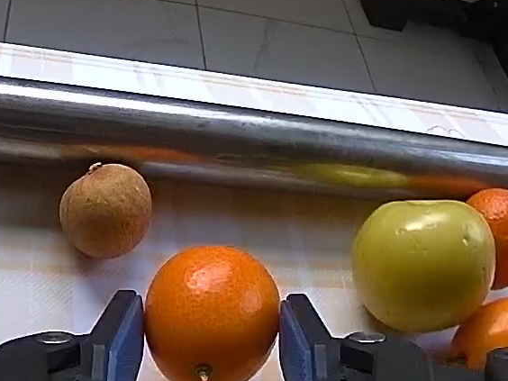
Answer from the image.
Looking from the camera, should the label 'the green-yellow apple is on the right of the brown round fruit near (106, 211)' be rejected? no
Looking from the camera, on which side of the brown round fruit near (106, 211) would you fail to find the green-yellow apple, left or right? left
